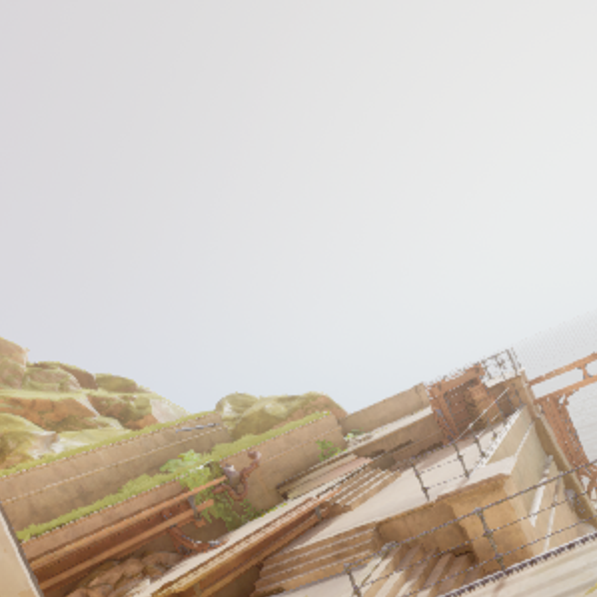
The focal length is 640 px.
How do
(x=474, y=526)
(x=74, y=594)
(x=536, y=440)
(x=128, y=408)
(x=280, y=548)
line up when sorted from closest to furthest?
(x=474, y=526)
(x=74, y=594)
(x=280, y=548)
(x=536, y=440)
(x=128, y=408)

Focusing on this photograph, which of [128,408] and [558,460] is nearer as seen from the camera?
[558,460]

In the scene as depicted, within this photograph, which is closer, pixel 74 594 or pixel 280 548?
pixel 74 594

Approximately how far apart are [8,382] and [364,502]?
1840 centimetres

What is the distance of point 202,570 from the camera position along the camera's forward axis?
43.1 feet

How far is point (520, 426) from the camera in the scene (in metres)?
19.6

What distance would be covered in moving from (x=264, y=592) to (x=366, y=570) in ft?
8.98

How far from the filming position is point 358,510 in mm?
15968

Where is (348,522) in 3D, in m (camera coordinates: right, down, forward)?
(1.21, 5.46, 14.88)

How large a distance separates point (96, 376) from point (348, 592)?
2715 centimetres

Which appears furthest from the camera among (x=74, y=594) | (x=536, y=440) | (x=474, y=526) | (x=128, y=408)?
(x=128, y=408)

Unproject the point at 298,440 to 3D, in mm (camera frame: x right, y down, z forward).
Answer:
(89, 4815, 21117)

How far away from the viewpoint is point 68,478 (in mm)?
16874

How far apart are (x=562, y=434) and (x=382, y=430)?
22.9 ft

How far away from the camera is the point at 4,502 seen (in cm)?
1528

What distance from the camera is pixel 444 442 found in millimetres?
21374

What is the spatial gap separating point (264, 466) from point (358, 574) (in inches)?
317

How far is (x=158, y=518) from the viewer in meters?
16.6

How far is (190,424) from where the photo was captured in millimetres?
21042

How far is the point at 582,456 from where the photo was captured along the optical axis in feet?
73.2

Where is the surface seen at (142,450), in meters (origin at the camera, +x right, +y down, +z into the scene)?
(-4.27, 4.51, 19.07)

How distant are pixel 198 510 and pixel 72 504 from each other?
115 inches

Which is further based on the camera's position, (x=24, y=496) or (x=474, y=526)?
(x=24, y=496)
